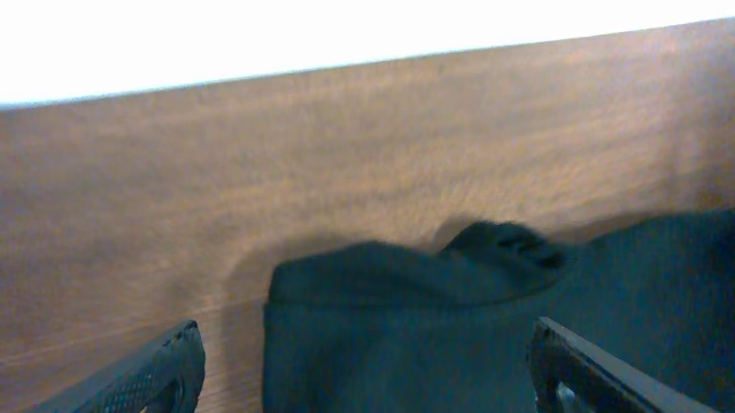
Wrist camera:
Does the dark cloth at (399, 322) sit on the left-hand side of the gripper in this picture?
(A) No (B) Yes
A
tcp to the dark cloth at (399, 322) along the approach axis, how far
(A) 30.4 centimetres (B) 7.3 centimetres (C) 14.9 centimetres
B
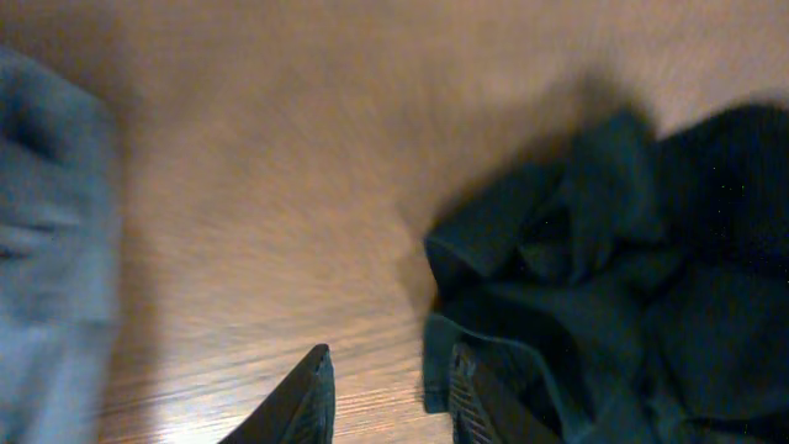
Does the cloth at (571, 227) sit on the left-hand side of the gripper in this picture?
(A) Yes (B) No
B
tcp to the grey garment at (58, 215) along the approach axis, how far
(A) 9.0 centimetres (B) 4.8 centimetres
A
